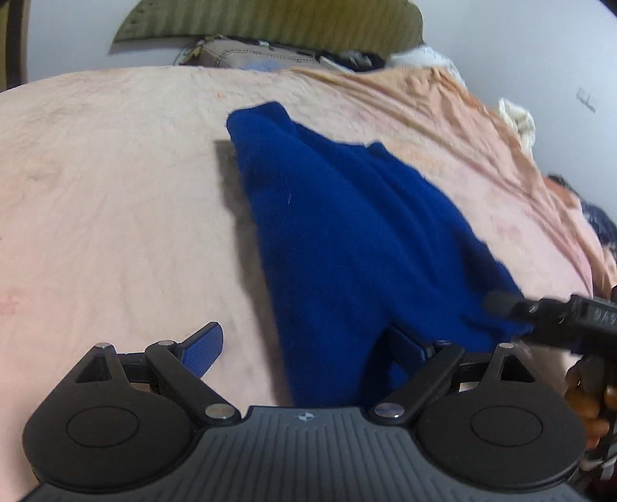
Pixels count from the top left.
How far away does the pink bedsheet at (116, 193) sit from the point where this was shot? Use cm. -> 19.1 cm
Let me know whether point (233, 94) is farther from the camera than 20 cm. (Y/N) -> Y
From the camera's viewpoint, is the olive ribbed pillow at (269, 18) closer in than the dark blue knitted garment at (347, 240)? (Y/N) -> N
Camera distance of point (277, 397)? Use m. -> 0.132 m
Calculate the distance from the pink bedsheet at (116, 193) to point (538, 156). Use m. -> 1.980 m
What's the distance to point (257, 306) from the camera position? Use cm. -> 16.6 cm
